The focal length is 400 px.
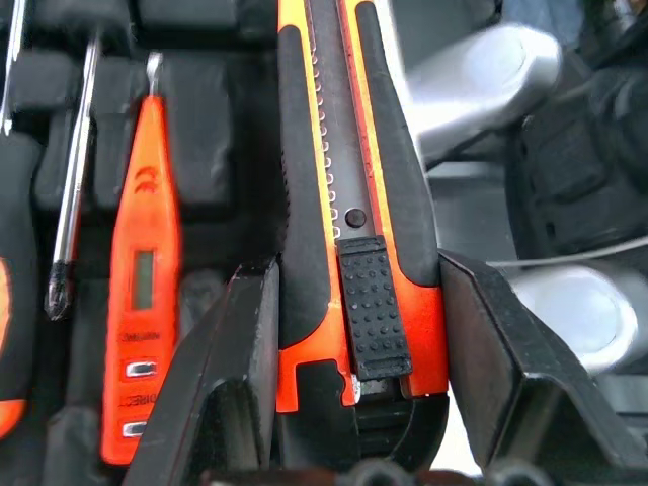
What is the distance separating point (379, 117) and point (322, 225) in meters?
0.036

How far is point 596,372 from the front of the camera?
0.291m

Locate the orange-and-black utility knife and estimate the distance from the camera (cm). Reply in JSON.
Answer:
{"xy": [349, 203], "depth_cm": 10.3}

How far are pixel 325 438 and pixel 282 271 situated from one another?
0.123ft

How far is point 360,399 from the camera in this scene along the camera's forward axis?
0.283ft

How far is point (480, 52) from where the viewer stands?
0.355m

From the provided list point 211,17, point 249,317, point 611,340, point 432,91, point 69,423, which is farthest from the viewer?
point 432,91

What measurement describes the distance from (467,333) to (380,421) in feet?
0.092

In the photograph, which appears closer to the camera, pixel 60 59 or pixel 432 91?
pixel 60 59

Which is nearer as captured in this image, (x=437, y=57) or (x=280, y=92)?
(x=280, y=92)

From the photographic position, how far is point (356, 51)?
0.117 metres

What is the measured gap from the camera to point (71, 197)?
113 millimetres

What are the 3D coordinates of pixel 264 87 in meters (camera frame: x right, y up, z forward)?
(-0.020, 0.054, 0.137)

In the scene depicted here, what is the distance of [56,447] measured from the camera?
0.304ft

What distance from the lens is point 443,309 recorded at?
9.0 centimetres

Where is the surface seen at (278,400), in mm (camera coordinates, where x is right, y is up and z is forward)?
(-10, -33, 84)

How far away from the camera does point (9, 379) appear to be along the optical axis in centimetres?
9.5

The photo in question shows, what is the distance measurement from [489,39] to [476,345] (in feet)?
1.201
